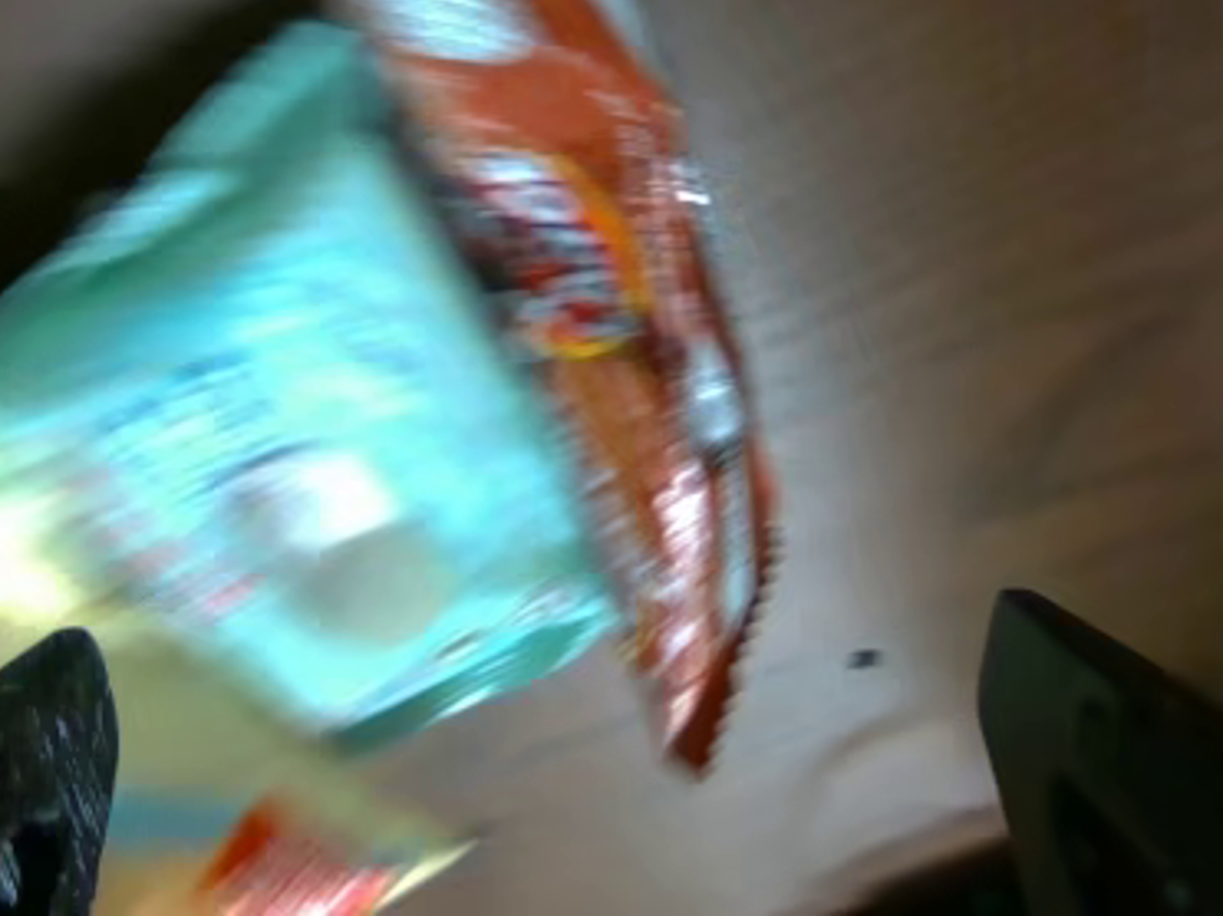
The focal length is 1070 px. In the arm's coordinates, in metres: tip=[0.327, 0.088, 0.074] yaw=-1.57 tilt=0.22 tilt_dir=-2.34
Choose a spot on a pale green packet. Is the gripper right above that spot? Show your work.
Pale green packet: at (242, 360)
Going straight down, the gripper lands at: (448, 313)
Offset right in the image ≈ -0.028 m
Offset up in the image ≈ 0.001 m
Image right, in the arm's axes = (cos(yaw), sin(yaw)) = (cos(-1.57), sin(-1.57)) = (0.001, -1.000)
Image up, in the arm's axes = (-sin(yaw), cos(yaw)) = (1.000, 0.001)
Move = offset right × image right + offset up × image up = -0.028 × (0.001, -1.000) + 0.001 × (1.000, 0.001) = (0.001, 0.028) m
New position = tip + move = (0.327, 0.088) + (0.001, 0.028) = (0.328, 0.116) m
Distance to move = √(0.001² + 0.028²) = 0.028 m
Lined up (within 0.02 m)? 0.028 ≥ 0.02, so no
